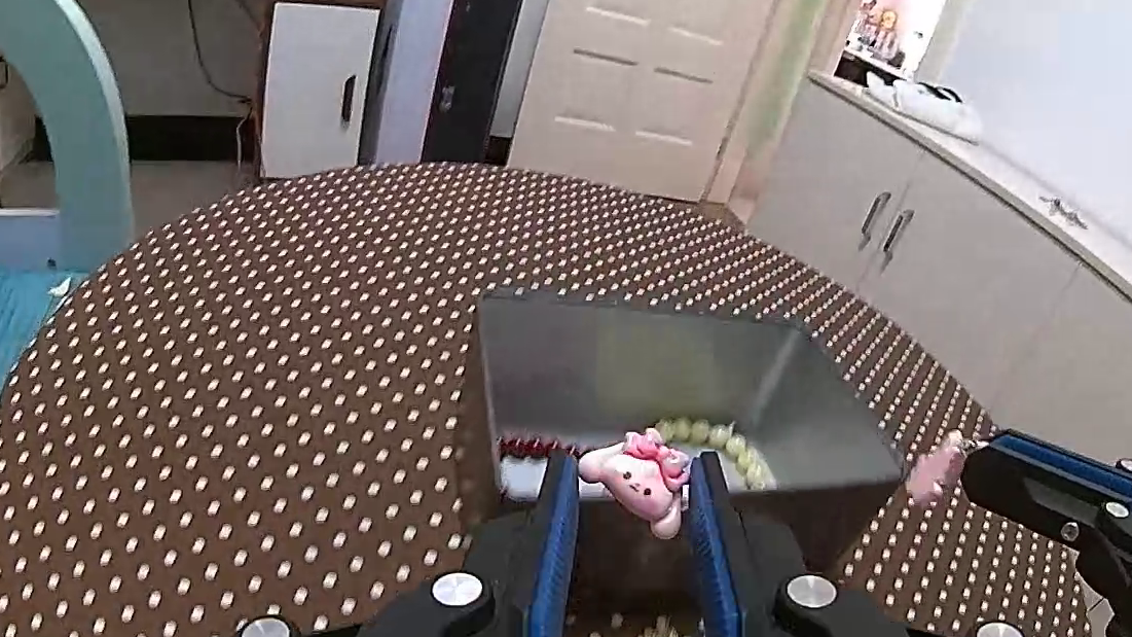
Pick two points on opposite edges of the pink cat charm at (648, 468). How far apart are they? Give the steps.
Real size ≈ 1.5 cm
Edges: (621, 504), (667, 444)
Size in the image = √((667 - 621)² + (504 - 444)²) = 76 px
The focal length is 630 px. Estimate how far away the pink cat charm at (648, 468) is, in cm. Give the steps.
Depth = focal length × real size / size in the image = 630 × 1.5 / 76 = 12.4 cm
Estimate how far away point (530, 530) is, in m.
0.09
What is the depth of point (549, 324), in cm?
24.2
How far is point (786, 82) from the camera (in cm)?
242.6
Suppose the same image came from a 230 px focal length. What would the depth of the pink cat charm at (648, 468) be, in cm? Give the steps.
Depth = focal length × real size / size in the image = 230 × 1.5 / 76 = 4.5 cm
